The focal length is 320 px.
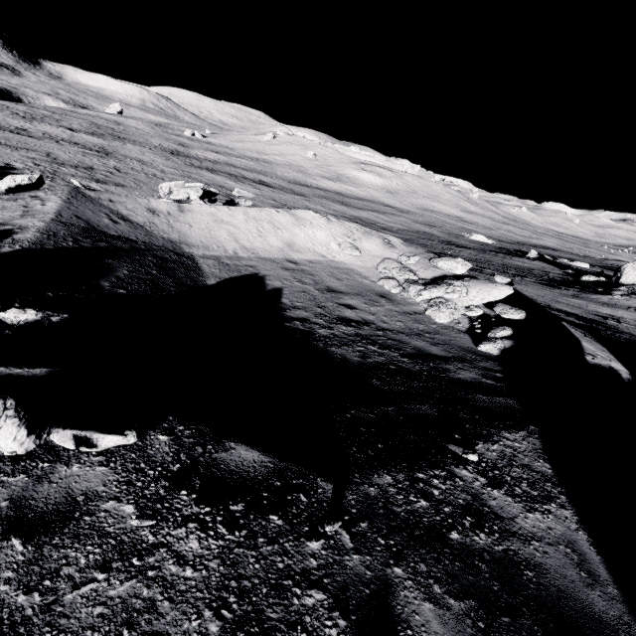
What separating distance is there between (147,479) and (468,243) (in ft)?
198

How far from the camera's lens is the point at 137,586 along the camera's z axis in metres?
2.12

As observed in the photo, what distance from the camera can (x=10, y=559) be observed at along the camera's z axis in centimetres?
213

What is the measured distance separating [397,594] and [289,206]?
51.4 metres

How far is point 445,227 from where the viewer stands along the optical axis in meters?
73.2

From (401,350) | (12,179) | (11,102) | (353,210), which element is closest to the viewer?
(401,350)

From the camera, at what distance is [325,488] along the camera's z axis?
3.03 m

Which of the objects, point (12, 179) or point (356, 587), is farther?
point (12, 179)

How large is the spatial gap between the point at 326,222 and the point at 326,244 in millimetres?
1851

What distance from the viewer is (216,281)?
30.0 ft

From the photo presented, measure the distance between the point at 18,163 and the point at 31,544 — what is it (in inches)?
1850

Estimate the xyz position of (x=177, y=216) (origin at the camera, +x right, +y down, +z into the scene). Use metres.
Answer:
(-5.59, -4.05, 12.63)

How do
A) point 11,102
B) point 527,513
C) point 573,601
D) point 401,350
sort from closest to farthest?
point 573,601, point 527,513, point 401,350, point 11,102

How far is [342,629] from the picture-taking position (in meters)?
2.07

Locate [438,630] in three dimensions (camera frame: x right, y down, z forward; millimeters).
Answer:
(811, 2098, 2135)

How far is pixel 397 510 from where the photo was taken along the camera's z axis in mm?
2984

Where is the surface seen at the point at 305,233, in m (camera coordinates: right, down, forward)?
(-0.57, -3.92, 14.69)

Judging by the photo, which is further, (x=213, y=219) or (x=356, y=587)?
(x=213, y=219)

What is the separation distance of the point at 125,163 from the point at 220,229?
156 feet

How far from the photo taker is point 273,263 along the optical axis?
11789 mm

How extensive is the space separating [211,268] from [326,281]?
380 centimetres

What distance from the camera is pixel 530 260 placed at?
1821 inches

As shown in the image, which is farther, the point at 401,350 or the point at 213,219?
the point at 213,219
